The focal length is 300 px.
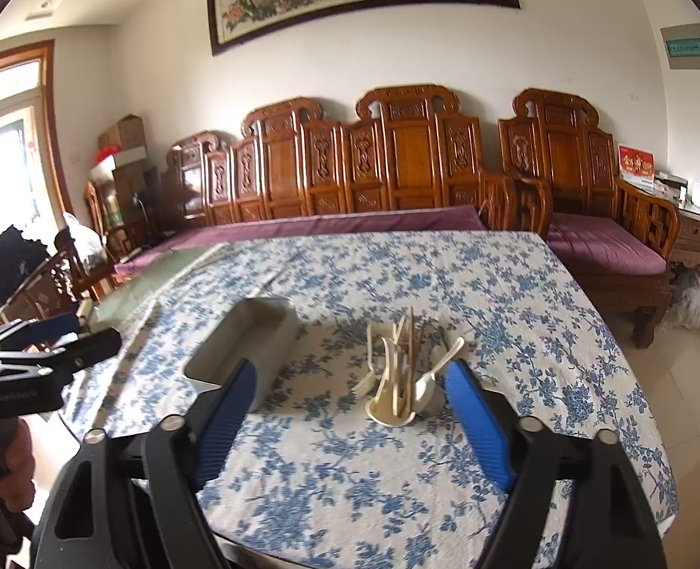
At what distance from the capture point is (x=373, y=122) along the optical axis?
133.9cm

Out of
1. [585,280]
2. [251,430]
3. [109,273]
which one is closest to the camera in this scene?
[251,430]

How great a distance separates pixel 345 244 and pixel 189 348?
1.618 feet

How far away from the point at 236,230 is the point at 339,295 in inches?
45.89

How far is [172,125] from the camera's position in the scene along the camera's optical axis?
5.315 ft

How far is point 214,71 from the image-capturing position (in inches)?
54.42

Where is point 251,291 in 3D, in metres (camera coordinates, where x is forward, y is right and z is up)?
(0.657, -0.226, -0.015)

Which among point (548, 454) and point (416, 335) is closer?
point (548, 454)

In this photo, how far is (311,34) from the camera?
119.2 centimetres

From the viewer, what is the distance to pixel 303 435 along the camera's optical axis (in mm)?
321

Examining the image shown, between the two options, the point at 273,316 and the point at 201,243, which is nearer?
the point at 273,316

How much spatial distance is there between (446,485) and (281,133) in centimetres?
168.0

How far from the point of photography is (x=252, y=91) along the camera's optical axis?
1.42m

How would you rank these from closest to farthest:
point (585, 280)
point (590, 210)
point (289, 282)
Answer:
1. point (289, 282)
2. point (585, 280)
3. point (590, 210)

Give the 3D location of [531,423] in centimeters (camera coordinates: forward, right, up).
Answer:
(7.1, 5.5, -4.2)

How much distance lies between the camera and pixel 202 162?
5.429ft

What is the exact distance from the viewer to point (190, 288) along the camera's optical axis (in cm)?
72.7

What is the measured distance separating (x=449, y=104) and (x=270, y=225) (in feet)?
3.64

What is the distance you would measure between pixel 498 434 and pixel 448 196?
1.43 meters

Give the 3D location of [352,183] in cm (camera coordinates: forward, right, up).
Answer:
(145.6, 1.2, 51.3)

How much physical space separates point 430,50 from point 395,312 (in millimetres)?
1408

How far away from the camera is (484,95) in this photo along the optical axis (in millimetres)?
1158
